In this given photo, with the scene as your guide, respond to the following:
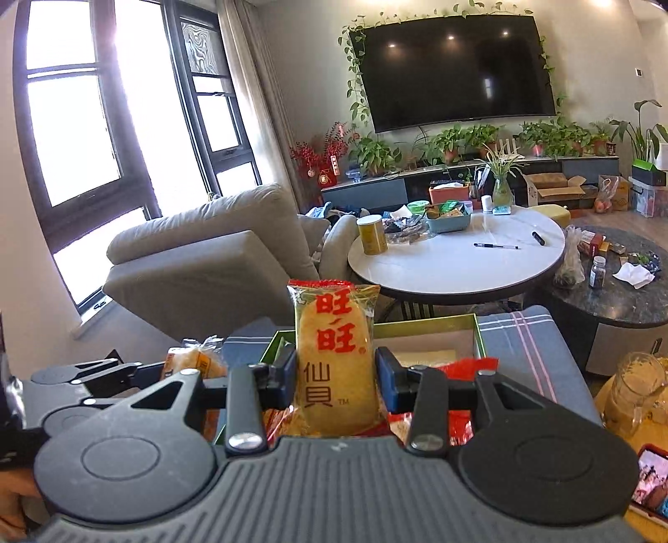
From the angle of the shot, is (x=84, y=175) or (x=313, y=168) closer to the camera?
(x=84, y=175)

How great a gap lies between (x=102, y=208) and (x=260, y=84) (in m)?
1.73

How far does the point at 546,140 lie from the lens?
6.122ft

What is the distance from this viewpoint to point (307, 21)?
1.96 m

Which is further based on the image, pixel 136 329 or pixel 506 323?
pixel 136 329

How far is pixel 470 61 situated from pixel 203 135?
207.8cm

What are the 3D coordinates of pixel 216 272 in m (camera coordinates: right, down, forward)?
(-0.249, -0.010, 0.604)

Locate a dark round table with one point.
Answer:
(618, 293)

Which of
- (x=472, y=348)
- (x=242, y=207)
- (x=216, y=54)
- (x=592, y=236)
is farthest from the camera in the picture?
(x=216, y=54)

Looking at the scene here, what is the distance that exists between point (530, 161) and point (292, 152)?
1.92m

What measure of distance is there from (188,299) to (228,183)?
5.318 ft

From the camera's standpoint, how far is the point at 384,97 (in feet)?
7.10

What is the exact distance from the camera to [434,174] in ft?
7.24

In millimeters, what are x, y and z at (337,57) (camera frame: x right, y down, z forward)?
(-3, -1808, 2083)

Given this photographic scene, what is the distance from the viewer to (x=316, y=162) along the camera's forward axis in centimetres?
238.5

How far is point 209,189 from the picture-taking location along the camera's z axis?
6.071ft

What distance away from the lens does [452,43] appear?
70.75 inches

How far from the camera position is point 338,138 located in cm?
231.2
